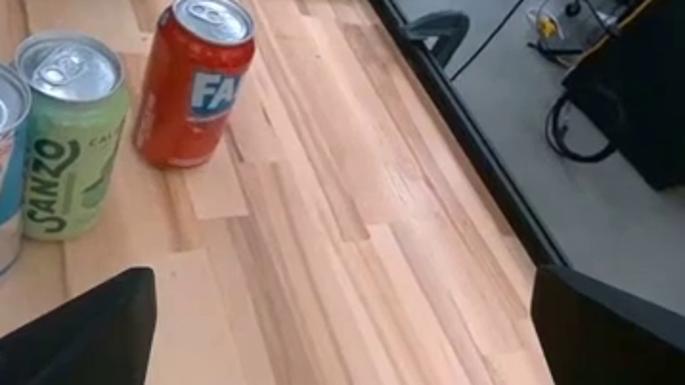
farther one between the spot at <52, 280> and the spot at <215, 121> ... the spot at <215, 121>
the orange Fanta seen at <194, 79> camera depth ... 15.5 inches
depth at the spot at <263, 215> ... 18.5 inches
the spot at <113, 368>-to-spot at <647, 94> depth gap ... 92.0 inches
